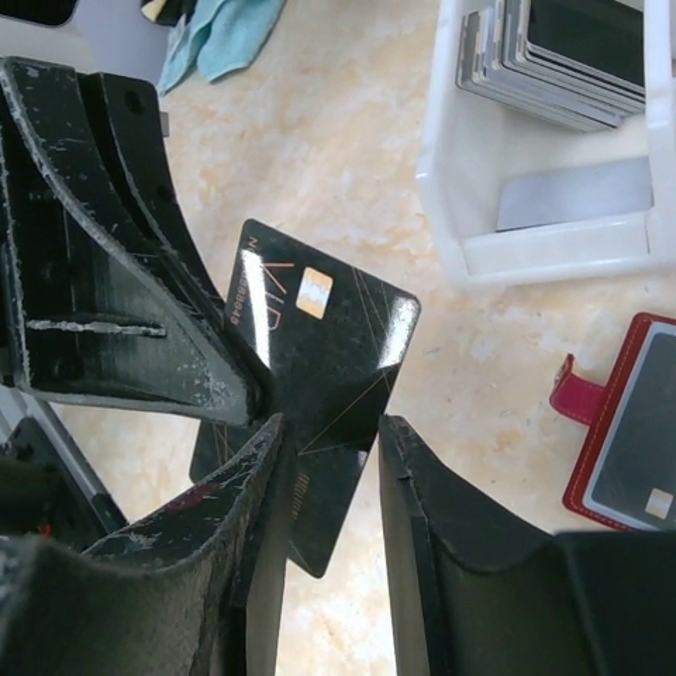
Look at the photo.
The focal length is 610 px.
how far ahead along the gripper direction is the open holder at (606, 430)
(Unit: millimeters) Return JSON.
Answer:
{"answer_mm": 74}
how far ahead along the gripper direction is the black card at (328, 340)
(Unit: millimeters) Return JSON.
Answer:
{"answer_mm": 17}
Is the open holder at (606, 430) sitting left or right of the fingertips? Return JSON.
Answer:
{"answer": "right"}
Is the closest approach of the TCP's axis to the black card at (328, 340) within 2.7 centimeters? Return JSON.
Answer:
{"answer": true}
